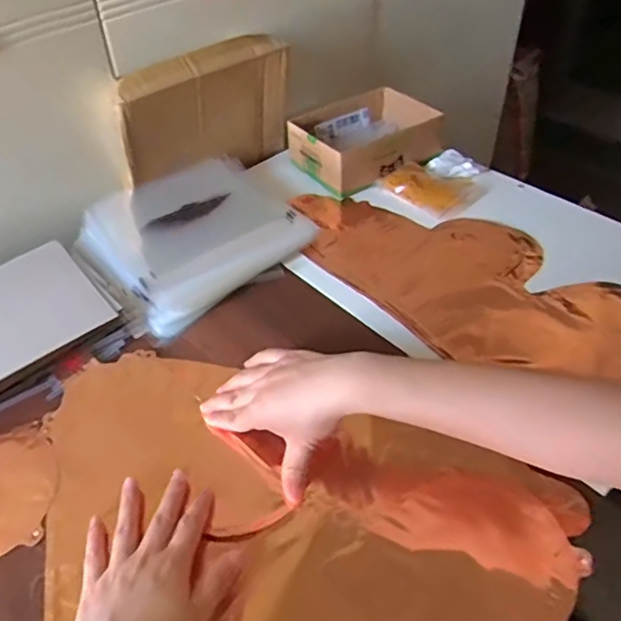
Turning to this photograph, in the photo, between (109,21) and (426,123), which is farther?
(426,123)

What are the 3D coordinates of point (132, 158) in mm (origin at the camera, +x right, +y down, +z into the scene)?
(-228, -196, 678)

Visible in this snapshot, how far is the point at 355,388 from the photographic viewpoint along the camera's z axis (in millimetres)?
437

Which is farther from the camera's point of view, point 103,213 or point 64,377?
point 103,213

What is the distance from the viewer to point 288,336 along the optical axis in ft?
1.97

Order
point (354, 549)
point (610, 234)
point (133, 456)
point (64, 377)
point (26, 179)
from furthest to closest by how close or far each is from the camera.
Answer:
point (610, 234) → point (26, 179) → point (64, 377) → point (133, 456) → point (354, 549)

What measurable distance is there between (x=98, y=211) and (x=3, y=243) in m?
0.12

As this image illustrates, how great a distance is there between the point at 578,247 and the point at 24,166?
2.374ft

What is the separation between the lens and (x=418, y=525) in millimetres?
468

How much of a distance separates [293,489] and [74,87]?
0.52 m

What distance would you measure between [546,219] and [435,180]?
0.524ft

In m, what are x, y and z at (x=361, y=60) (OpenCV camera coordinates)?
(0.093, -0.466, 0.996)

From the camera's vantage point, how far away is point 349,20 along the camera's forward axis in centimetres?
92.6

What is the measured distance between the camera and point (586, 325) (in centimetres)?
61.1

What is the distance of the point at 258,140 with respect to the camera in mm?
806

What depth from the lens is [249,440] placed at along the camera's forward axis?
0.51 metres

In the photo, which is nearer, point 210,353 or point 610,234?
point 210,353

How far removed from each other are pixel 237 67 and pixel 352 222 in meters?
0.25

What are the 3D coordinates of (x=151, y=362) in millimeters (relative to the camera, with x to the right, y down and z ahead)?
(-160, 50, 555)

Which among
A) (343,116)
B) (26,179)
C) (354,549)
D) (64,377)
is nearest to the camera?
(354,549)

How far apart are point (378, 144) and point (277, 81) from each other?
0.17 meters

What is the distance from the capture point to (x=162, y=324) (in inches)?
23.35

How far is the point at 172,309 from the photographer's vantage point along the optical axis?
1.958 ft
